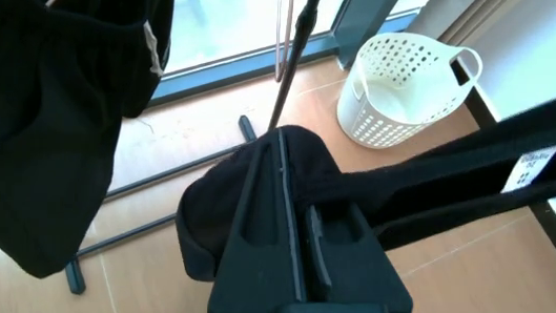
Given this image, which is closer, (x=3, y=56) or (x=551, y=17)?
(x=3, y=56)

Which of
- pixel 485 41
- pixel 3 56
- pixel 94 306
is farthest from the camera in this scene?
pixel 485 41

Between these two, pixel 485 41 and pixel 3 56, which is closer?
pixel 3 56

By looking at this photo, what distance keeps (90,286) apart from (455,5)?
61.18 inches

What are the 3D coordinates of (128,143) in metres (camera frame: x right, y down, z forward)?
(-0.582, -0.051, 1.310)

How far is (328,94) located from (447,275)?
85.5 cm

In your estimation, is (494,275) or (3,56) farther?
(494,275)

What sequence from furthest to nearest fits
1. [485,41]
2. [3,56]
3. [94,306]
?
[485,41], [94,306], [3,56]

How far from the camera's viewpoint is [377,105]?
1.517m

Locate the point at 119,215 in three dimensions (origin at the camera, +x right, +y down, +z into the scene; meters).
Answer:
(-0.574, 0.215, 1.213)

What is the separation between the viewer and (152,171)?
1.283 metres

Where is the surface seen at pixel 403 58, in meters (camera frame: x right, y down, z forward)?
(0.506, -0.400, 1.413)

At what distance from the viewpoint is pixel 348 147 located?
4.705 ft

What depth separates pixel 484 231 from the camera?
1381 mm

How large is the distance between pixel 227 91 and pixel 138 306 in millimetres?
880

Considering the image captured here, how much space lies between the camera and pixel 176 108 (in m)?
1.390

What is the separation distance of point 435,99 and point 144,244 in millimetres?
1231

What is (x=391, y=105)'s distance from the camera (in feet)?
5.032

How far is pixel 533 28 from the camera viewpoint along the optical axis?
1.330 metres

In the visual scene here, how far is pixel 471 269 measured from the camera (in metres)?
1.316

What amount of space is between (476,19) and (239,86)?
922 millimetres

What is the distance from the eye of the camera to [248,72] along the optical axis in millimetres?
1459

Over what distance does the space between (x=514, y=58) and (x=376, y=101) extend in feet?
1.841
